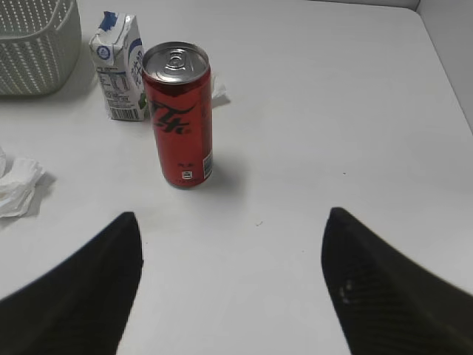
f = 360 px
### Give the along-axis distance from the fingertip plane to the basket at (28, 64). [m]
Estimated 0.301 metres.

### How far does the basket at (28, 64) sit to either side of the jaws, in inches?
Roughly 8.3 inches to the left.

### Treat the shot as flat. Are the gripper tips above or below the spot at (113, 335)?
The gripper tips appear above the spot at (113, 335) in the shot.

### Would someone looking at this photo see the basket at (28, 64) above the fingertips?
Yes.

